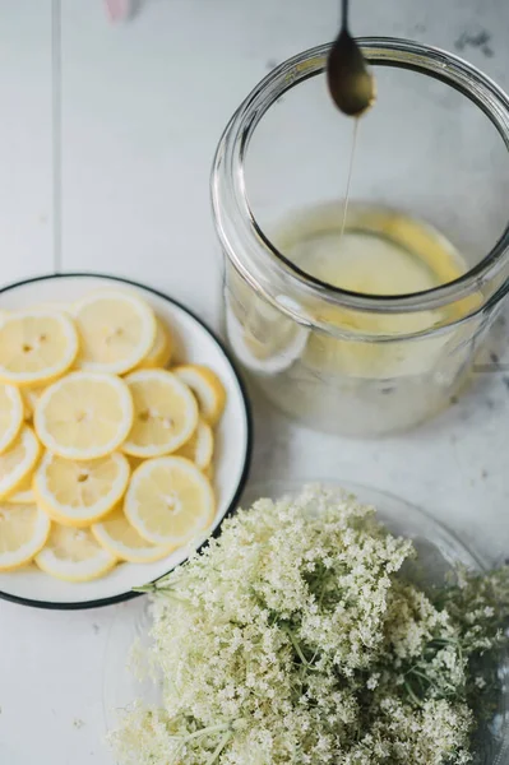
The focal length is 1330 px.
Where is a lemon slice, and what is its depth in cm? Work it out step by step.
Pixel: (84, 416)
Edges: (36, 431), (132, 399)
Apparent size = √((132 − 36)² + (431 − 399)²) = 101 px
Real size ≈ 5.7 cm
Distance from the camera = focal length × real size / apparent size = 1330 × 5.7 / 101 = 75.1 cm
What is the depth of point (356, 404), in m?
0.778
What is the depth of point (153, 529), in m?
0.738
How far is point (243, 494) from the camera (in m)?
0.779
